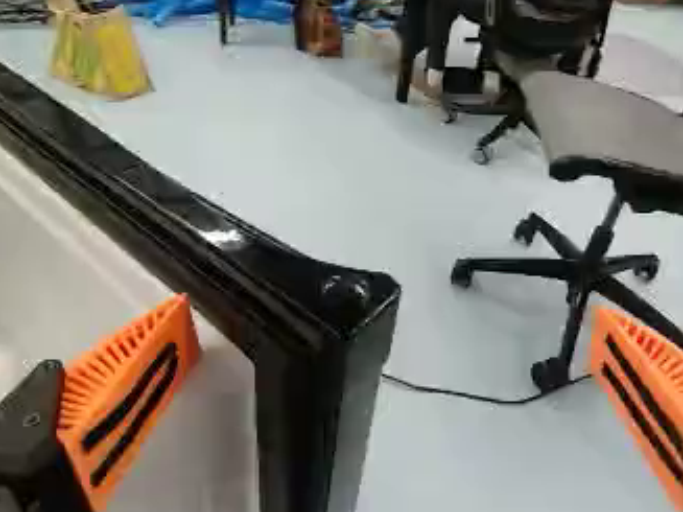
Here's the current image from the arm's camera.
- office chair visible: true
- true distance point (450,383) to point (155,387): 1.052m
